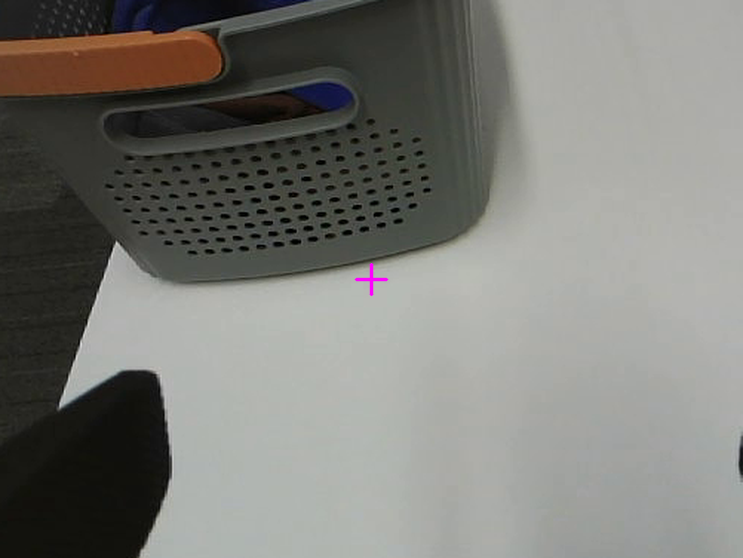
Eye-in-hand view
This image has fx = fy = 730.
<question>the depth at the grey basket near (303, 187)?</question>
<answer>15.5 in</answer>
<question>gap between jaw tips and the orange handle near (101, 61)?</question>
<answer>10.3 in</answer>
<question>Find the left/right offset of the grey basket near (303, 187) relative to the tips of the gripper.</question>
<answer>left by 3.1 in</answer>
